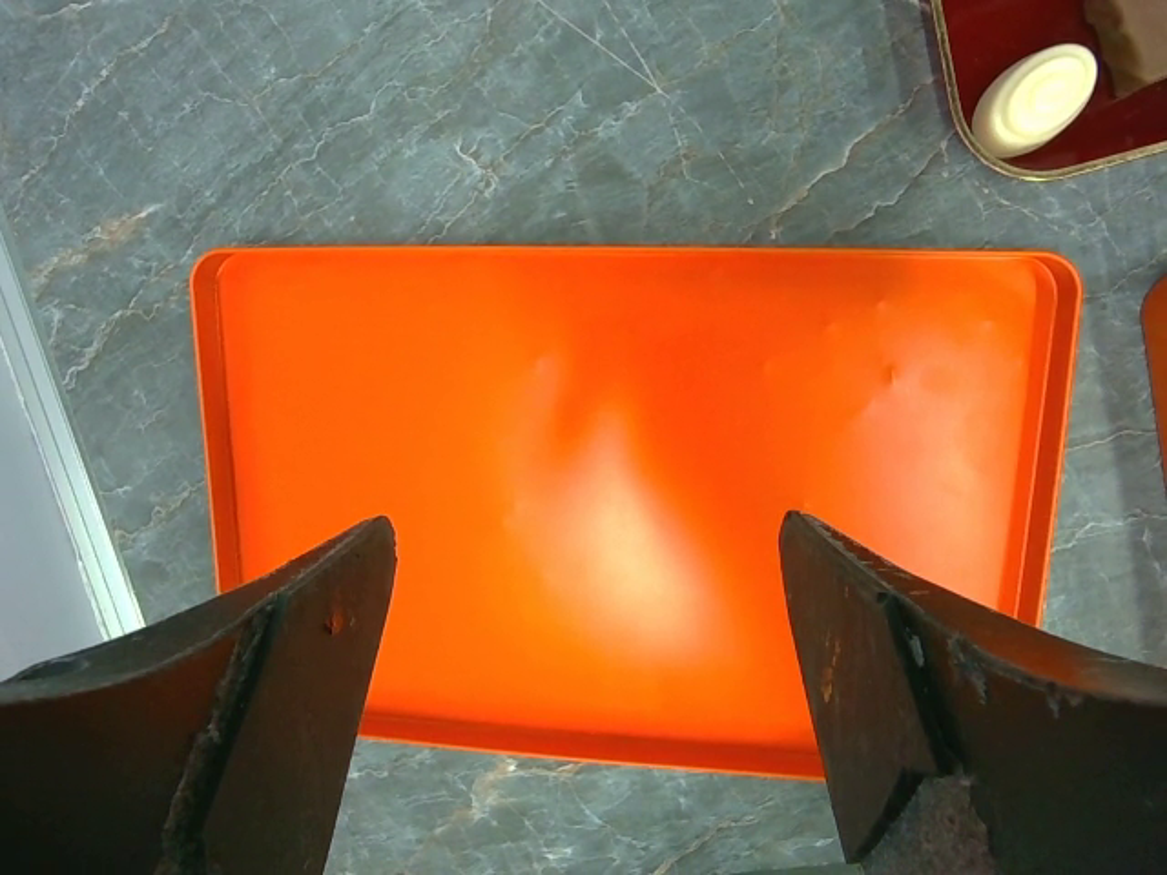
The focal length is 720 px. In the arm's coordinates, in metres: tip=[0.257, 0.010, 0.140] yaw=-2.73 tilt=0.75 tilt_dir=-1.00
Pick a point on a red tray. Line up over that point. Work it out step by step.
Red tray: at (586, 432)
Spot straight below the gripper: (640, 441)
Offset right in the picture ≈ -0.022 m
Offset up in the picture ≈ 0.003 m
Picture right, in the arm's axes = (cos(yaw), sin(yaw)) = (cos(-2.73), sin(-2.73)) = (-0.916, -0.400)
Picture up, in the arm's axes = (-sin(yaw), cos(yaw)) = (0.400, -0.916)
Move = offset right × picture right + offset up × picture up = -0.022 × (-0.916, -0.400) + 0.003 × (0.400, -0.916) = (0.021, 0.006) m
Goal = tip + move = (0.257, 0.010) + (0.021, 0.006) = (0.278, 0.016) m
Distance to move = √(0.021² + 0.006²) = 0.022 m
Lined up already (within 0.02 m)? 0.022 ≥ 0.02, so no
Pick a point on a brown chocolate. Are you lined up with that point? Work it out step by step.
Brown chocolate: at (1127, 50)
Spot straight below the gripper: (640, 441)
Offset right in the picture ≈ 0.151 m
Offset up in the picture ≈ 0.126 m
Picture right, in the arm's axes = (cos(yaw), sin(yaw)) = (cos(-2.73), sin(-2.73)) = (-0.916, -0.400)
Picture up, in the arm's axes = (-sin(yaw), cos(yaw)) = (0.400, -0.916)
Move = offset right × picture right + offset up × picture up = 0.151 × (-0.916, -0.400) + 0.126 × (0.400, -0.916) = (-0.088, -0.176) m
Goal = tip + move = (0.257, 0.010) + (-0.088, -0.176) = (0.169, -0.166) m
Distance to move = √((-0.088)² + (-0.176)²) = 0.197 m
Lined up (within 0.02 m)? 0.197 ≥ 0.02, so no
